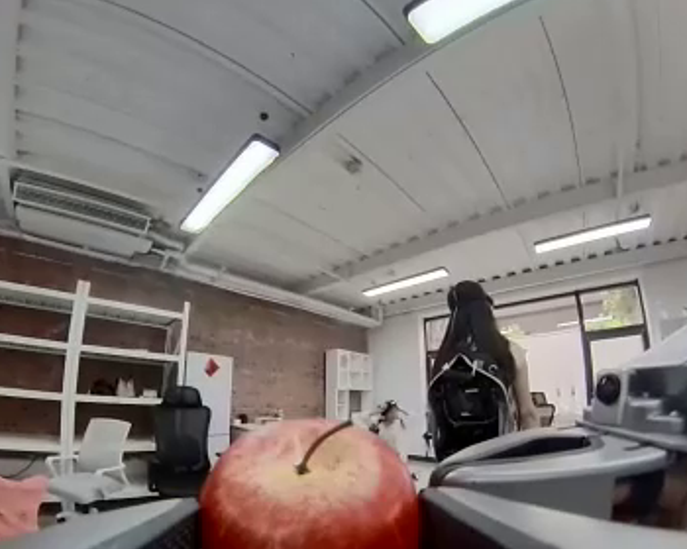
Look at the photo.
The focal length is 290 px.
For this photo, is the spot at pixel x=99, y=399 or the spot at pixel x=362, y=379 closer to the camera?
The spot at pixel x=99, y=399

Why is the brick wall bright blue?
The brick wall is actually reddish-brown, not blue.

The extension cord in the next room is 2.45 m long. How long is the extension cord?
2.45 m

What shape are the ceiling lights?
They are long, narrow rectangles.

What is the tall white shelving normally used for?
It is normally used for storing things.

